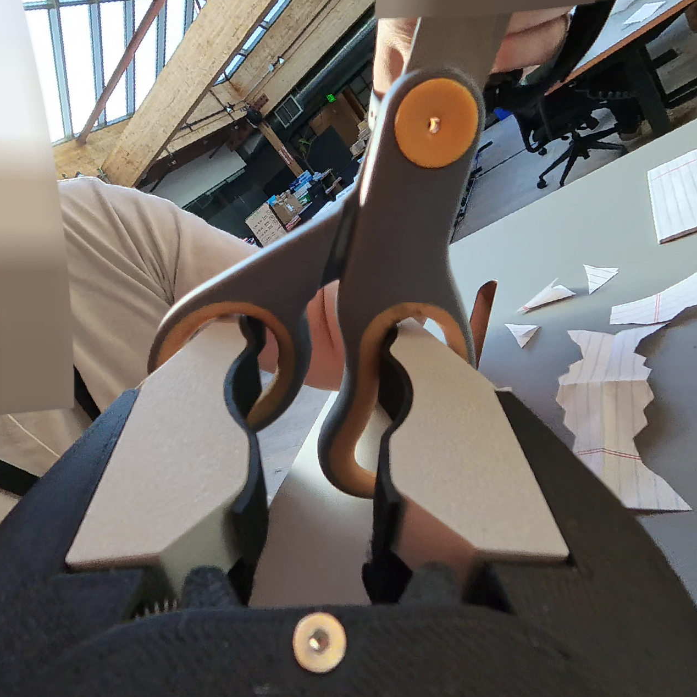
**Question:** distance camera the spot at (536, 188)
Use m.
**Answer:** 3.533 m.

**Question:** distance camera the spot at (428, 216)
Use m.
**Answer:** 0.106 m.

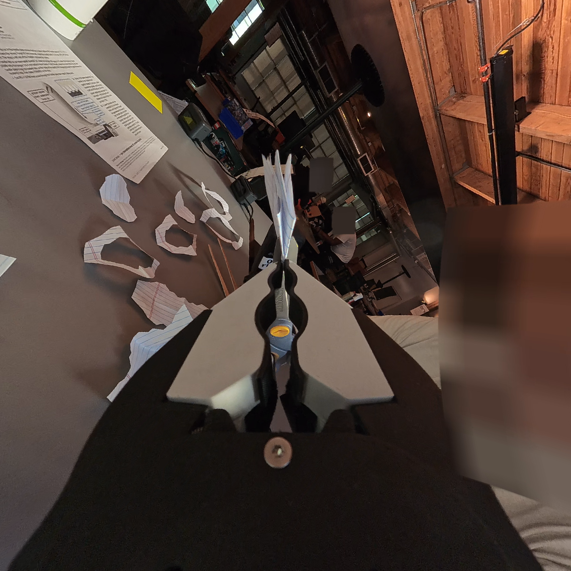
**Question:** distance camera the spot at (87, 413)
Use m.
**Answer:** 0.184 m.

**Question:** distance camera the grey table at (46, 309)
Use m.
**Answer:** 0.196 m.

